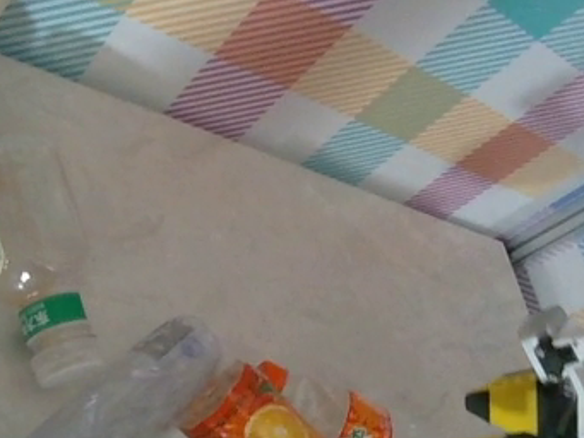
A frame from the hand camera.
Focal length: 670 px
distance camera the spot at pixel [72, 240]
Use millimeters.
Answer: Approx. 441 millimeters
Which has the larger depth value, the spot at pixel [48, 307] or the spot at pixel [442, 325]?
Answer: The spot at pixel [442, 325]
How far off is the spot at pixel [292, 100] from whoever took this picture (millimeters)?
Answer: Approx. 662 millimeters
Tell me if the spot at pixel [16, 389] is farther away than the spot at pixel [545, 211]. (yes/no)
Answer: No
